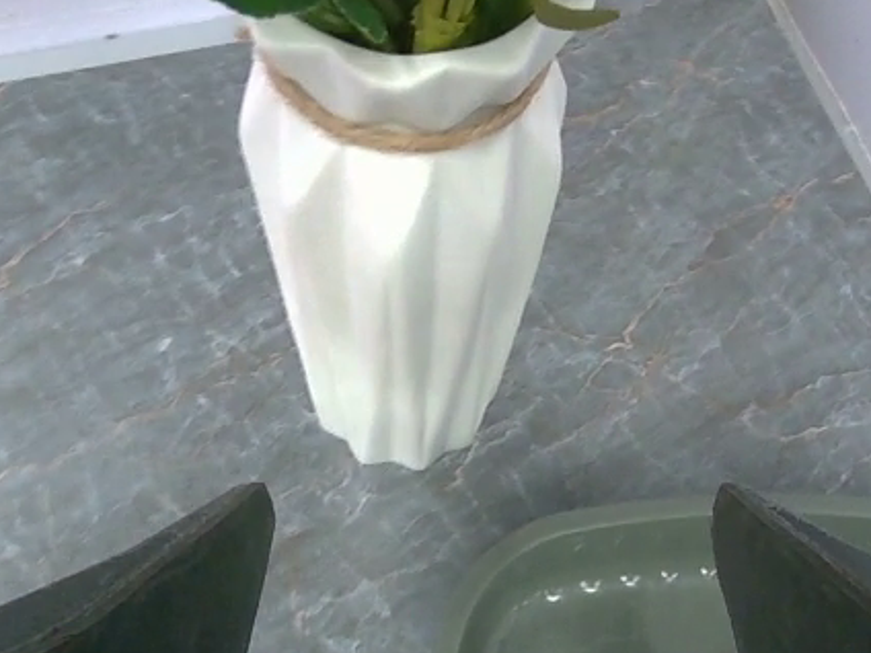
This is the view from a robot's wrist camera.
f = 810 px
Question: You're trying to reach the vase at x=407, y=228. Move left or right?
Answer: Left.

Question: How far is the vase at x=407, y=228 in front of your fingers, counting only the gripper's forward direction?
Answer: 0.06 meters.

